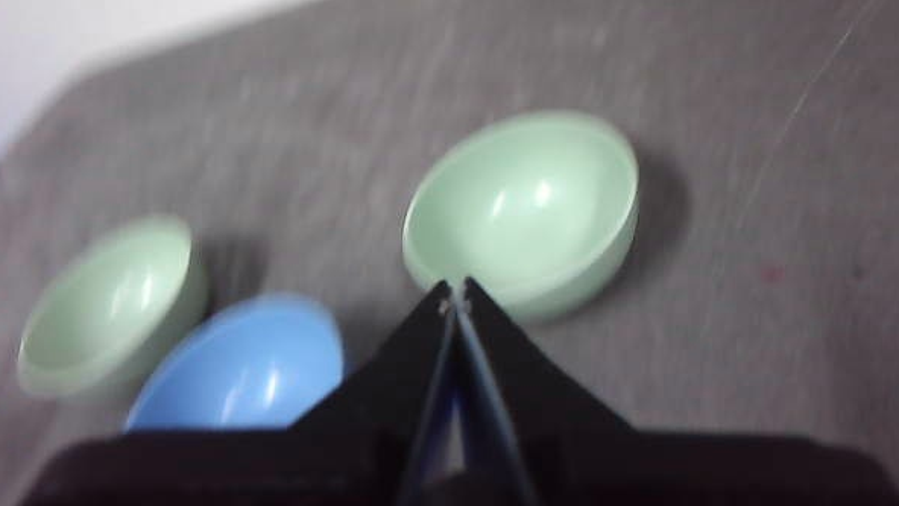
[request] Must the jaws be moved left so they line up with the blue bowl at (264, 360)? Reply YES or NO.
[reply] YES
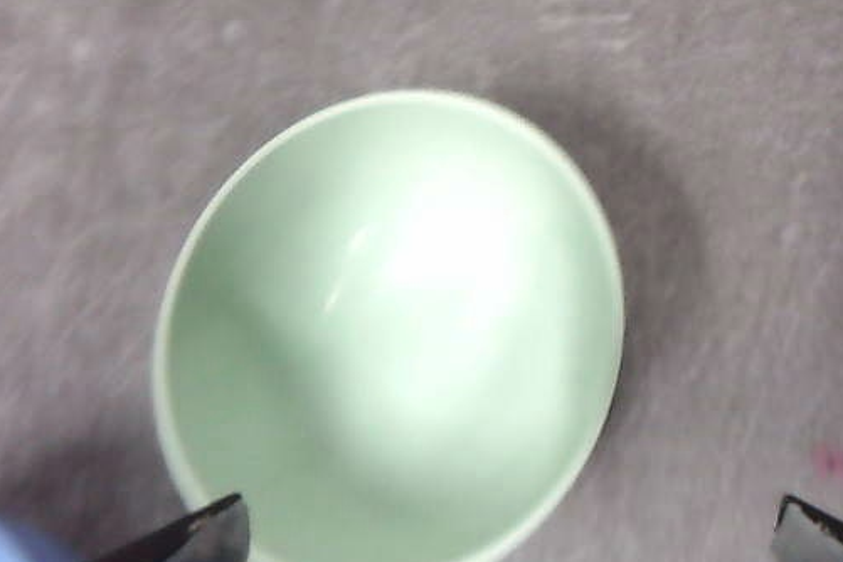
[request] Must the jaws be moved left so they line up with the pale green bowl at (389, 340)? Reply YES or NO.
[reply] YES
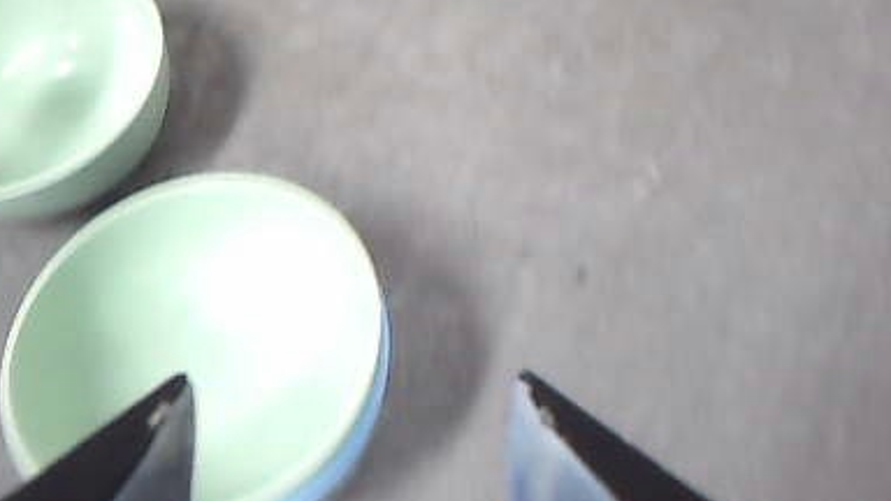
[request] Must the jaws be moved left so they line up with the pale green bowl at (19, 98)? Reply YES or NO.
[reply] YES
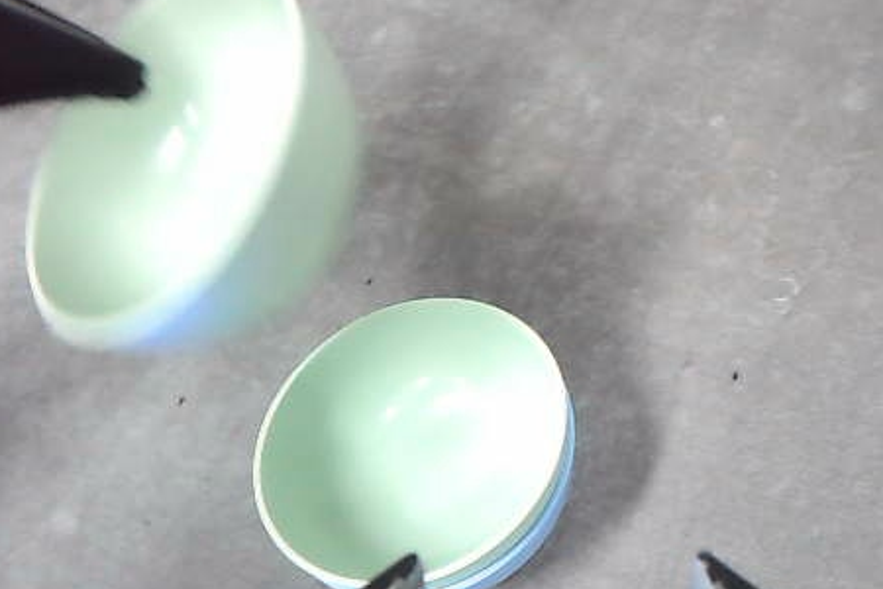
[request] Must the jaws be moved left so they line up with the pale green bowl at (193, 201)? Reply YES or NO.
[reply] YES
